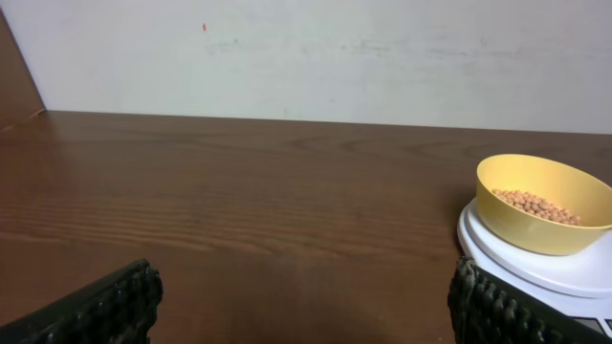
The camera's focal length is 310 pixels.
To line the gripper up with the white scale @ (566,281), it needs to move 21.6 cm to the right.
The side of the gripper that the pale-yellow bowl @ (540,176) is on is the right.
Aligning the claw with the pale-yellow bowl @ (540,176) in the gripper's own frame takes 25.3 cm to the right and 7.9 cm down.
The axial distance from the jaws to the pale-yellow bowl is 22.9 cm.
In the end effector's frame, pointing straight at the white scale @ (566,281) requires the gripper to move down.
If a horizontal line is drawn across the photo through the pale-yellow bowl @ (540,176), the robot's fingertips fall below it.
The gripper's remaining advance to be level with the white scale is 12.0 cm.
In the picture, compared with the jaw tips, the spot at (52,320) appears lower.
